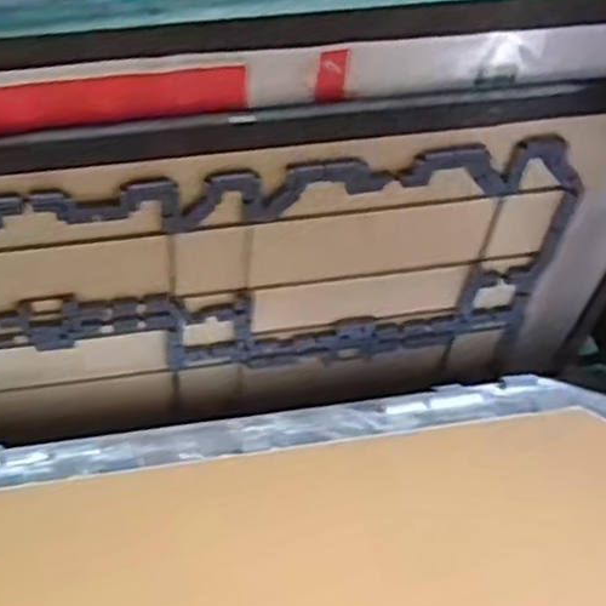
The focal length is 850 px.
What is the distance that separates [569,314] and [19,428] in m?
0.715

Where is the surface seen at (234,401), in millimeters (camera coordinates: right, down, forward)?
(-89, 127, 1087)

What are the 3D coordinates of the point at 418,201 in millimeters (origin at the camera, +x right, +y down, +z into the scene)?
(116, -102, 905)

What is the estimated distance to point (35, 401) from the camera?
3.484 feet

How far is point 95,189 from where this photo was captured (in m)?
0.786

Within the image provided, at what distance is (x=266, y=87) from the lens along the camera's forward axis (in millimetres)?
782

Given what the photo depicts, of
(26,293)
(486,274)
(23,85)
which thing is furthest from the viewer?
(486,274)

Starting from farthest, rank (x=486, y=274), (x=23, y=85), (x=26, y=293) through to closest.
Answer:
(x=486, y=274) > (x=26, y=293) > (x=23, y=85)

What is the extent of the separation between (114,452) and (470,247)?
465mm

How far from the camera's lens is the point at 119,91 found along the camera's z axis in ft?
2.515

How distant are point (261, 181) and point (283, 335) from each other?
24.2 cm

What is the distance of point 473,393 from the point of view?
107.2 cm

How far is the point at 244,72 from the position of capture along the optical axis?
0.769 metres

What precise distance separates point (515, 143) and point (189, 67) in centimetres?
33.1

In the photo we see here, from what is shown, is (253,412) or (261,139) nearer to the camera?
(261,139)

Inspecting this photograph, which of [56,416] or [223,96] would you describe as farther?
[56,416]

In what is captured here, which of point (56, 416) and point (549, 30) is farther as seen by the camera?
point (56, 416)

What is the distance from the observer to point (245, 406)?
1.087m

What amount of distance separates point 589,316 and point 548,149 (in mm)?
330

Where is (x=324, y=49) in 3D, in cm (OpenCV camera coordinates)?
(1.6, -22.3, 77.9)

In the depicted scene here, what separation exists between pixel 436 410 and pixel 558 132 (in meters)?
0.334

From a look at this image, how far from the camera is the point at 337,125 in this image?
821mm

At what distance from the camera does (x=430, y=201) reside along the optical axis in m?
0.914
